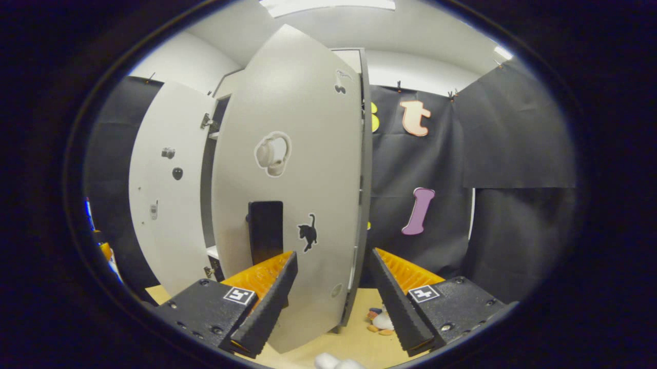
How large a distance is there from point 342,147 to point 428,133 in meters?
0.778

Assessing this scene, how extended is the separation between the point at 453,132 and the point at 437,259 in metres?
0.844

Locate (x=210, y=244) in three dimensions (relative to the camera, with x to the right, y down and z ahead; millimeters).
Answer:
(-420, 225, 435)

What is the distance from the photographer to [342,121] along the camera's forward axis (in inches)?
10.32

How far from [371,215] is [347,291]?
0.535 m

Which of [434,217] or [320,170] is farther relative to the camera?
[434,217]

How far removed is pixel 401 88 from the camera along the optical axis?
2.648 feet

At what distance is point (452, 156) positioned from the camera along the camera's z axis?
2.342 ft

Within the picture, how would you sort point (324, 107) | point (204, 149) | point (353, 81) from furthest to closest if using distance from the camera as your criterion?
point (204, 149)
point (353, 81)
point (324, 107)

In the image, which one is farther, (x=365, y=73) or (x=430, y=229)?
(x=430, y=229)

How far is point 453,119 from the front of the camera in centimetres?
69.8

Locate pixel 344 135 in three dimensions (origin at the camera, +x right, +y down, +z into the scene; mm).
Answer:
(26, -103, 268)

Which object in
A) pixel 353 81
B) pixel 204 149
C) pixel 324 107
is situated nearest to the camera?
pixel 324 107

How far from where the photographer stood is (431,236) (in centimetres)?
73.6

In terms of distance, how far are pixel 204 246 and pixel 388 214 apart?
32.58 inches

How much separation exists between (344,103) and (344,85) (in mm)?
54

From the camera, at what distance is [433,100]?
2.430ft

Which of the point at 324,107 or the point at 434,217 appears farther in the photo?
the point at 434,217

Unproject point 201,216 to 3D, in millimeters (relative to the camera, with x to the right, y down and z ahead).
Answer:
(-416, 104, 411)

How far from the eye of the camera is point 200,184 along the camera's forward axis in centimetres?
40.6

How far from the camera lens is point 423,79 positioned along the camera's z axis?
772 mm

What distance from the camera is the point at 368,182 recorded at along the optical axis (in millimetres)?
311

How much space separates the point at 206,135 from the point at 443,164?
107.3 centimetres
